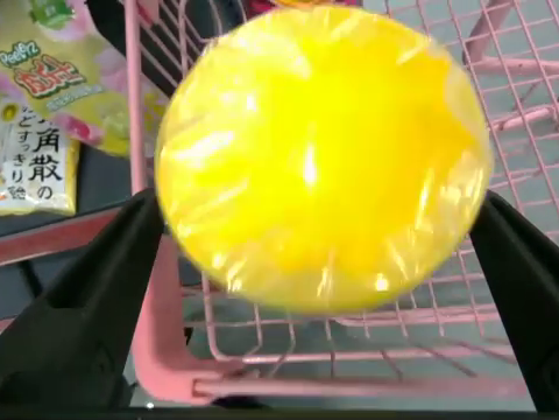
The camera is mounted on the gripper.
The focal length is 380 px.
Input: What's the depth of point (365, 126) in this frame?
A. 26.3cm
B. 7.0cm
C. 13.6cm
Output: B.
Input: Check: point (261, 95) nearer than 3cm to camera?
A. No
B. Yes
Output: A.
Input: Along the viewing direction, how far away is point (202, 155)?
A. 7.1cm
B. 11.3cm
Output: A.
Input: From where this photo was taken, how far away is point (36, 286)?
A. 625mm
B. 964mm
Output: B.
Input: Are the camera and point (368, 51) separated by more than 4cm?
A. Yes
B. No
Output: A.
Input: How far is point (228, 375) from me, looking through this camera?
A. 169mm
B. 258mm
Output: A.
